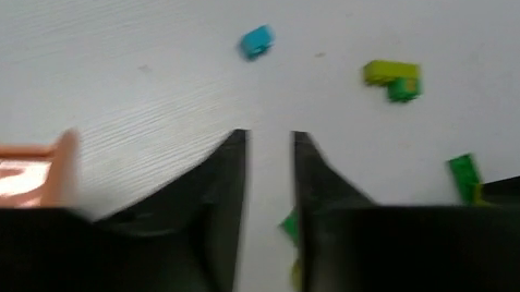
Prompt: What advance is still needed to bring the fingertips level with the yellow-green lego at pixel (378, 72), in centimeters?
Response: About 26.2 cm, forward only.

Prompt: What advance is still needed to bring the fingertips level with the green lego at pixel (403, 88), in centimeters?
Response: About 24.9 cm, forward only.

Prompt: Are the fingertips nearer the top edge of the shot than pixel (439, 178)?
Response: Yes.

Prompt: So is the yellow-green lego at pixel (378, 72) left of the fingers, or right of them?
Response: right

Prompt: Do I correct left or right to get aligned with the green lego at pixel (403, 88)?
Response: Right, no doubt.

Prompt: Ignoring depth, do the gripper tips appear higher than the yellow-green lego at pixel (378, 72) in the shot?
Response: No.

